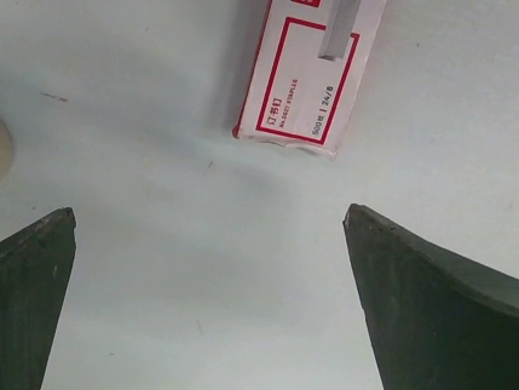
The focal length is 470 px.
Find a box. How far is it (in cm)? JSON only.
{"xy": [327, 6], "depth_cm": 16.0}
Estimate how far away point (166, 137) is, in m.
0.187
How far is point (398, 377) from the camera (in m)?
0.107
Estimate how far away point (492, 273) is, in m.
0.087
